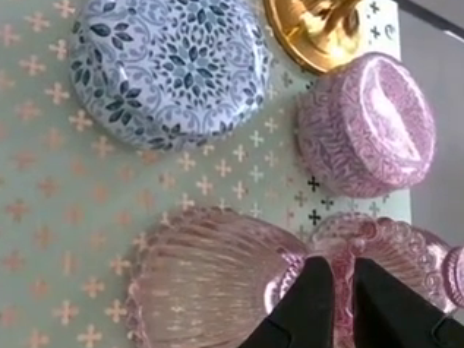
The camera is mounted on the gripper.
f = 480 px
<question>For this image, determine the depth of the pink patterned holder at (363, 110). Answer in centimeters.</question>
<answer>About 19.6 cm.</answer>
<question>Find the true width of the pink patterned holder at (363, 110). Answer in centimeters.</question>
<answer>About 6.4 cm.</answer>
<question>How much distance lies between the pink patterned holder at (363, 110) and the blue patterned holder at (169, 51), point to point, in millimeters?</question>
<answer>About 83 mm.</answer>
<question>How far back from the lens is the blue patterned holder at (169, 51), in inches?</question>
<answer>About 5.7 in.</answer>
